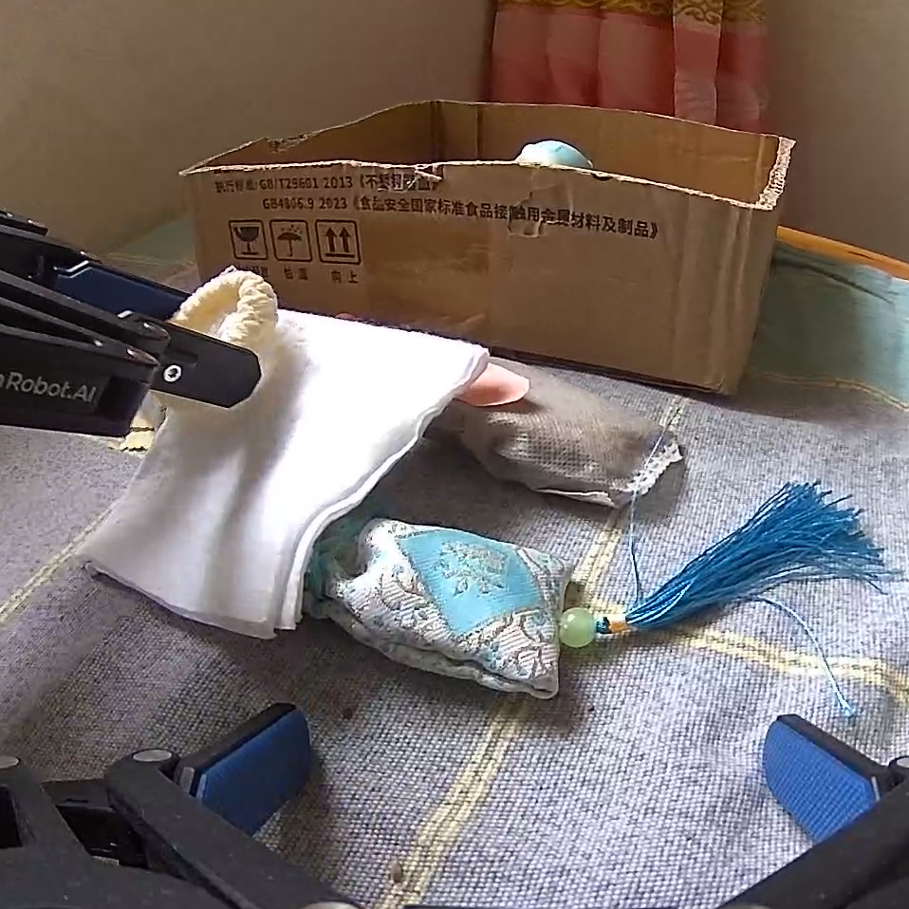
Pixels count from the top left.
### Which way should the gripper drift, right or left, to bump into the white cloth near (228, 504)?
Left

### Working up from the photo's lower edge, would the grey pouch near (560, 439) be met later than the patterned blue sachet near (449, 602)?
Yes

